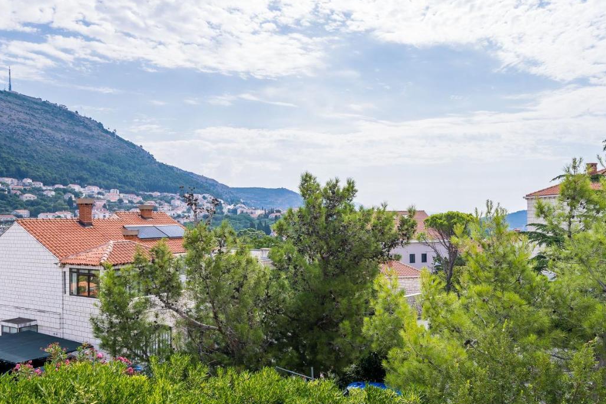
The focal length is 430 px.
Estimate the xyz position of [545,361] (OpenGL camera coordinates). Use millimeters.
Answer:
(2749, -1817, -4788)

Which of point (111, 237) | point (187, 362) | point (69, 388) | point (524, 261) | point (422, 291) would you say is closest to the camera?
point (69, 388)

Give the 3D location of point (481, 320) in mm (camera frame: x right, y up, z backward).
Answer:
(2693, -1794, -6400)

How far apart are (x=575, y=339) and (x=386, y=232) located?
5.86 meters

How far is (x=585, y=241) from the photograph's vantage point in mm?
6876

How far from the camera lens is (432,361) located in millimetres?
6215

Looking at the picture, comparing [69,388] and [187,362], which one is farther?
[187,362]

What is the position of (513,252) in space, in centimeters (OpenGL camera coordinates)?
(324, -78, -658)

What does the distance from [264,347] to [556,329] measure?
6.53 metres

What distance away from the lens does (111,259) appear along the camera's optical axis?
1598 cm

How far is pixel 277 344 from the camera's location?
11313 millimetres

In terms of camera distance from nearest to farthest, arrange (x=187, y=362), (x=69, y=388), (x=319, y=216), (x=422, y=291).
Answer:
(x=69, y=388) → (x=187, y=362) → (x=422, y=291) → (x=319, y=216)

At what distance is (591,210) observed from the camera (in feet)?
25.0

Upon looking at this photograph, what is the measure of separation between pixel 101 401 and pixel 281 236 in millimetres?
9116

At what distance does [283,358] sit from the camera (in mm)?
10956

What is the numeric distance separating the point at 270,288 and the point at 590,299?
6.92 metres

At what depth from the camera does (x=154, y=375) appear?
4.85m

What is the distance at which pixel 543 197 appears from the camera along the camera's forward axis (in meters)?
24.0

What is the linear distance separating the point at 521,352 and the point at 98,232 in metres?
19.6

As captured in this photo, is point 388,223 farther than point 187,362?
Yes

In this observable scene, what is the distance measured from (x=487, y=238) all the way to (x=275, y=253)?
6191 millimetres

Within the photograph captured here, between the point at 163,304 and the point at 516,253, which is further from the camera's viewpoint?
the point at 163,304

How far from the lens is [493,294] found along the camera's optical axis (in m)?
6.41
